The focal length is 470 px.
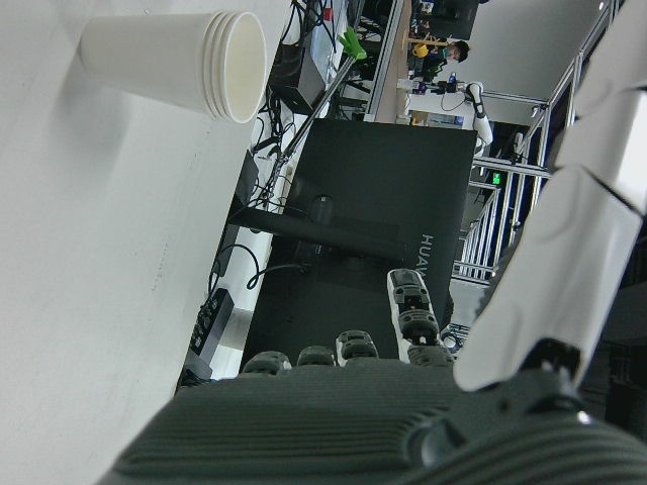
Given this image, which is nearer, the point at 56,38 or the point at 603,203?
the point at 603,203

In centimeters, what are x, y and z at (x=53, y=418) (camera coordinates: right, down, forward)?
(-22.9, 14.6, 39.4)

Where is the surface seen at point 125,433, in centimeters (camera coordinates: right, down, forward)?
(-21.7, 20.5, 51.0)

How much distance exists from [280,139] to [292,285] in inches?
13.59

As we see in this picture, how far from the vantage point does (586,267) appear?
7.4cm

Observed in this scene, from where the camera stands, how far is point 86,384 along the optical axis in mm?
427

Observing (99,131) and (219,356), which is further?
(219,356)

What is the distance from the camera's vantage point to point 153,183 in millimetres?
464

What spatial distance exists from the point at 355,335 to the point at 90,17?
0.305 meters

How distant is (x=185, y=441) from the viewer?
7.9cm

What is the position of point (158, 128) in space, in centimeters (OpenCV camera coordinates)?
(-16.1, -11.4, 45.4)

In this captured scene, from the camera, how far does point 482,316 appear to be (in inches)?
3.26

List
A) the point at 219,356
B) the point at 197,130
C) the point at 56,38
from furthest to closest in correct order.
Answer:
the point at 219,356, the point at 197,130, the point at 56,38

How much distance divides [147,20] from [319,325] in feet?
1.665

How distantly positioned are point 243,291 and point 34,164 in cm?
59.5

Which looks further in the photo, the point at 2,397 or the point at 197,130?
the point at 197,130

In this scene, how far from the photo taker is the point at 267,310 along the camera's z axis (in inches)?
29.84

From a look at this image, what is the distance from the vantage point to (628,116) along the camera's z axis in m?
0.077

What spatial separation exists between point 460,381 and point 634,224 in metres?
0.039

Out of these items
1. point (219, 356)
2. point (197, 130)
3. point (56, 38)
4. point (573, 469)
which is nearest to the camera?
point (573, 469)

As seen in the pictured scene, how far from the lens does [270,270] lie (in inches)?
30.33

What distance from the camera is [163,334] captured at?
0.544m

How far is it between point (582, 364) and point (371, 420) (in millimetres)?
35
